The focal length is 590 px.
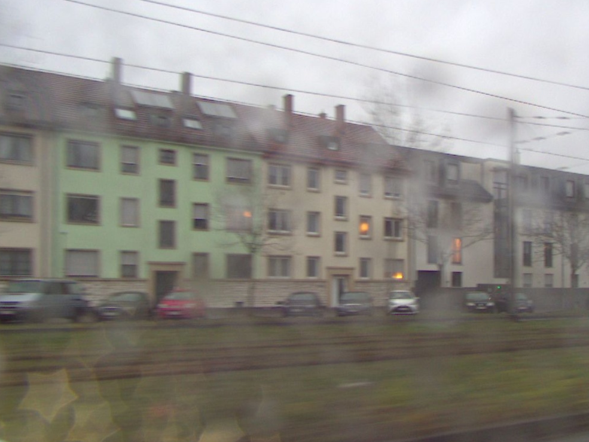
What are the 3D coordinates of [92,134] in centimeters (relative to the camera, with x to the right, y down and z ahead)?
(-1204, -489, 3626)

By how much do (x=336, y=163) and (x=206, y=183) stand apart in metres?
10.3

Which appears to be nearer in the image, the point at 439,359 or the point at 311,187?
the point at 439,359

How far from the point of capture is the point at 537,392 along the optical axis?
21.4 ft

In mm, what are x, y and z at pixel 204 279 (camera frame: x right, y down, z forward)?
(-5924, 3701, 38713)

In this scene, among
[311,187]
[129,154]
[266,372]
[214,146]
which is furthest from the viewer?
[311,187]

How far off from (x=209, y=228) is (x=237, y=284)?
4068mm

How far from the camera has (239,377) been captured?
8.00 m

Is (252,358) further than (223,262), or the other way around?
(223,262)

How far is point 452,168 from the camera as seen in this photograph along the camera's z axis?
50712 millimetres

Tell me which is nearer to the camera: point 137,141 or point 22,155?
point 22,155

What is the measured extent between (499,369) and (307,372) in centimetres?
271

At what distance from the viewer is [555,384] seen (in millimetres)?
6773

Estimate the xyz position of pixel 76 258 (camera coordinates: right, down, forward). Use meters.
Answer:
(-12.87, 2.20, 35.33)

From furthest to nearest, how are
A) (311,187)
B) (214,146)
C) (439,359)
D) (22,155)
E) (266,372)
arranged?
(311,187)
(214,146)
(22,155)
(439,359)
(266,372)

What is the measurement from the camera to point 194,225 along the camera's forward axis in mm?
38655

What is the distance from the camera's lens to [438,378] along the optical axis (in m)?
7.41

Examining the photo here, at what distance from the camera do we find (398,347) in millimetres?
11583

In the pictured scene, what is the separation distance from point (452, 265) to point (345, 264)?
36.1 ft

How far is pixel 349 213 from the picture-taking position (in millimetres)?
44432

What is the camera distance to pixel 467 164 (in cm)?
5283

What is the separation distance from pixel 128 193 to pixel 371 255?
18.6 m

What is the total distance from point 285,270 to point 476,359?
33040mm
